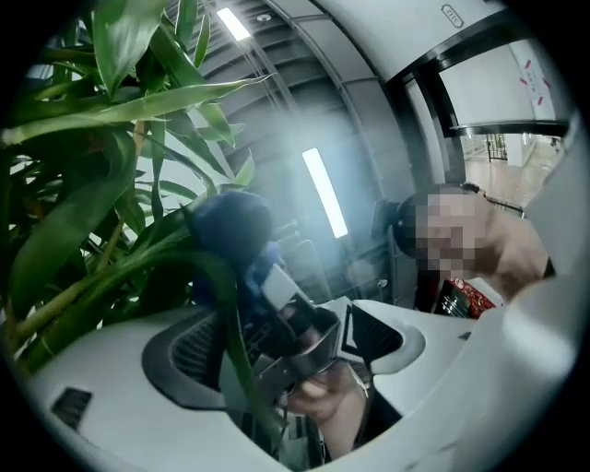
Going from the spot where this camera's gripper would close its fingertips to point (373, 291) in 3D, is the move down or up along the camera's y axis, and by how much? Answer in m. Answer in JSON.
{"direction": "down", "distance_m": 1.348}

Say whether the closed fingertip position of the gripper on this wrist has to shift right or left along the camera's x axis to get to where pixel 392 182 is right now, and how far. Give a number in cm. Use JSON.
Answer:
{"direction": "right", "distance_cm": 138.0}

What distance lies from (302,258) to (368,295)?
79.38 inches

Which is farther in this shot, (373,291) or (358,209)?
(373,291)

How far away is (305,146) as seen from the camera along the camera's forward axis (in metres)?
1.844

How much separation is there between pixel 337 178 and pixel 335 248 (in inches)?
48.32

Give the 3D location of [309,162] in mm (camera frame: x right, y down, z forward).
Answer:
(184, -910, 1648)

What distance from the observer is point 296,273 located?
2659 millimetres

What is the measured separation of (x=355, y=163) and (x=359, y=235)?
4.106ft

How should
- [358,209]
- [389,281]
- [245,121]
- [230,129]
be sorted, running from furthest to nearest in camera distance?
[389,281], [358,209], [245,121], [230,129]

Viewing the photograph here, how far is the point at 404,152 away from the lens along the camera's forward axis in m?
1.515

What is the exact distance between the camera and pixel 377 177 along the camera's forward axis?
1.676 m

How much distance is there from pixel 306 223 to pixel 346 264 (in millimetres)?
1180

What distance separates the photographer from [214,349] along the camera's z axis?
0.301 ft

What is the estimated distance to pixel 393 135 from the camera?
1.435 meters

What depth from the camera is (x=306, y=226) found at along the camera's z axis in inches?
91.31

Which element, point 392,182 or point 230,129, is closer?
point 230,129

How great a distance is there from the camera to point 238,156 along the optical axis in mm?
1859

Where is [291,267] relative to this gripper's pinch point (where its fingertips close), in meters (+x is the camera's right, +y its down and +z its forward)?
(-0.065, 0.585, 2.492)

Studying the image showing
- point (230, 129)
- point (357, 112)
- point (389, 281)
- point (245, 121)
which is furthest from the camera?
point (389, 281)

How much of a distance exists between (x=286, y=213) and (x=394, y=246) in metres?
1.937

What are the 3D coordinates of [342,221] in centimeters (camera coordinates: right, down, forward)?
(69.3, -18.4, 196.1)

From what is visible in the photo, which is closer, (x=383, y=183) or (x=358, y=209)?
(x=383, y=183)

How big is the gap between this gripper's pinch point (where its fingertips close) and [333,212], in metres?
1.910

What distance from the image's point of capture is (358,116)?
1.375m

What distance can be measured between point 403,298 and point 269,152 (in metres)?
4.175

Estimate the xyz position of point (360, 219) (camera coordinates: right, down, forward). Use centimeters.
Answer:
(116.4, -25.5, 231.3)
